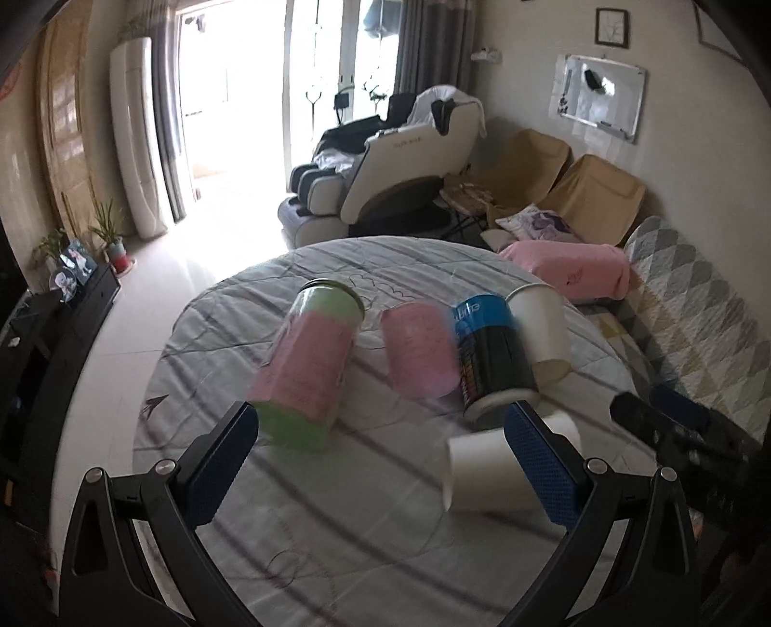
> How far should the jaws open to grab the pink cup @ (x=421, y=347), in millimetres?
About 59 millimetres across.
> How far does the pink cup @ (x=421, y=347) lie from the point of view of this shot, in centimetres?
23.3 centimetres, roughly.
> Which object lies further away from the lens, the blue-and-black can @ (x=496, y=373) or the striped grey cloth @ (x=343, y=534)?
The blue-and-black can is more distant.
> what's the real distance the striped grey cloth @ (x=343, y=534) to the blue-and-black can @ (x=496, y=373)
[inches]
Somewhere around 6.4 inches.
